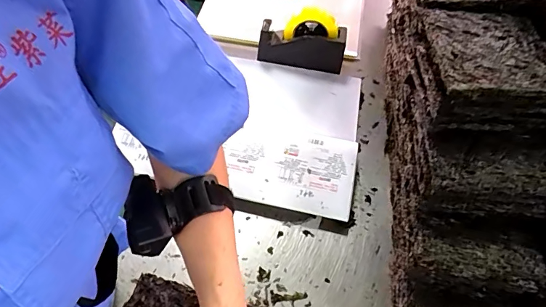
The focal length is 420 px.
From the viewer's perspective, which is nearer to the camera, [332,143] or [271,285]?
[271,285]

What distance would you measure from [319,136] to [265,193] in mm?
160

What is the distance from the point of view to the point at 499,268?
58.8 centimetres

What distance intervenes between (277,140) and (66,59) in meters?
0.59

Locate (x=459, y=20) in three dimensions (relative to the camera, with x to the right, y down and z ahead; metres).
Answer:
(0.280, -0.200, 0.646)

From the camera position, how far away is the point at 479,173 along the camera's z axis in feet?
1.92

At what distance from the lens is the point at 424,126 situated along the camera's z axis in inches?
24.67

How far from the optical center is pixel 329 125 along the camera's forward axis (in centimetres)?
89.8

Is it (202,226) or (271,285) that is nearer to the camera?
(202,226)

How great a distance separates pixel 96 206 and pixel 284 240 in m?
0.51

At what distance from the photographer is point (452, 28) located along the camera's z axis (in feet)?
2.09

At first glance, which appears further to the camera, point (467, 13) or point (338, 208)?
point (338, 208)

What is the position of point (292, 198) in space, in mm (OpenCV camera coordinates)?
(34, 81, 753)

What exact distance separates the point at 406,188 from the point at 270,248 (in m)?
0.25

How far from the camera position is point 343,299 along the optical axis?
693 mm

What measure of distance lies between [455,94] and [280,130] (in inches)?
13.69

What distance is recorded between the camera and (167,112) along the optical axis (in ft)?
0.96

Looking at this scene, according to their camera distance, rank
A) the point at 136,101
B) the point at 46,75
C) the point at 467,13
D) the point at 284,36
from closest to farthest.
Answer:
the point at 46,75 < the point at 136,101 < the point at 467,13 < the point at 284,36

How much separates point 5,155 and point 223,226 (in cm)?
19.8

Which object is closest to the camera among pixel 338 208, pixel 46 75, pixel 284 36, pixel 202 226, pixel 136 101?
pixel 46 75

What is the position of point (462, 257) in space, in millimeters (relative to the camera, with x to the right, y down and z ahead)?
(263, 145, 592)

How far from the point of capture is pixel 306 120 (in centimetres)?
89.0

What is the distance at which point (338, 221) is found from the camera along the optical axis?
740 mm
